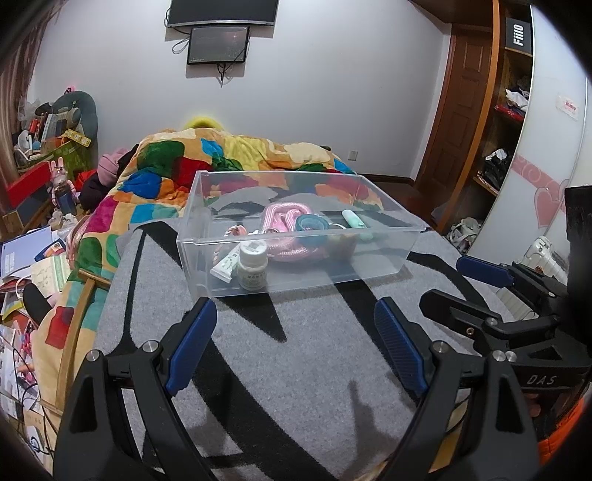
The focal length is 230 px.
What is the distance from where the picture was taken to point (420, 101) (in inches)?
68.52

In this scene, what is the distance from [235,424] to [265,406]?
2.7cm

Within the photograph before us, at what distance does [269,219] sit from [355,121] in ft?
6.102

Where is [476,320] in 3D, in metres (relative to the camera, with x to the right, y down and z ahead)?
(0.097, 0.044, 0.088)

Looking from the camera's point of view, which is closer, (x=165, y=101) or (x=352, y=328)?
(x=352, y=328)

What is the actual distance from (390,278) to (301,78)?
168.6cm

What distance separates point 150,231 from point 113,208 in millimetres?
309

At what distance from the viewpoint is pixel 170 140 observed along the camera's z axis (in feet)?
2.021

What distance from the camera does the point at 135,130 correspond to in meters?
1.214

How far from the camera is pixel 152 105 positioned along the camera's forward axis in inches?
45.80

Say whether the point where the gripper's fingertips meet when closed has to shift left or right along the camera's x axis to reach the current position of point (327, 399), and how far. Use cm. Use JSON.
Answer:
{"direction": "right", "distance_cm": 2.4}

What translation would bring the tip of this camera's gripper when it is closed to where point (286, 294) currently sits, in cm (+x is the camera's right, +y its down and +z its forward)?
(-1.0, 2.1, 9.7)

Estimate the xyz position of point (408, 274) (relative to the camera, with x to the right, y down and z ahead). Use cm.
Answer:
(14.9, 4.7, 27.4)

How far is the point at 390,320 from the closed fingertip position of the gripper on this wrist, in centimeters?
5.8

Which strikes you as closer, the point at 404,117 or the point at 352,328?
the point at 352,328

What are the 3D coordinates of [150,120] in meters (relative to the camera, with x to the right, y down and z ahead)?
(-1.050, -0.858, 1.221)

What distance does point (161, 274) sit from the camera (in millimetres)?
218

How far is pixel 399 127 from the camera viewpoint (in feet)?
6.218

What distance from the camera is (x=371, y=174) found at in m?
2.178

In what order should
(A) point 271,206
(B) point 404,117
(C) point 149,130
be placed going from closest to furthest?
(A) point 271,206
(C) point 149,130
(B) point 404,117

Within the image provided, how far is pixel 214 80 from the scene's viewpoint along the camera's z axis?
1222 millimetres

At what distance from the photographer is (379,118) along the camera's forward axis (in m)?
1.781

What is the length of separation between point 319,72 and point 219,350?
1.852 meters

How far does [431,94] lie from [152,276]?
2.674 m

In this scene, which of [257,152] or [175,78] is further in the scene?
[175,78]

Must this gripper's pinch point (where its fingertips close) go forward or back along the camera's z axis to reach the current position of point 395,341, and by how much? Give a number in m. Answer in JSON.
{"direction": "back", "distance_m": 0.047}

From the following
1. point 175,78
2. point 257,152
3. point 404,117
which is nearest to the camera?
point 257,152
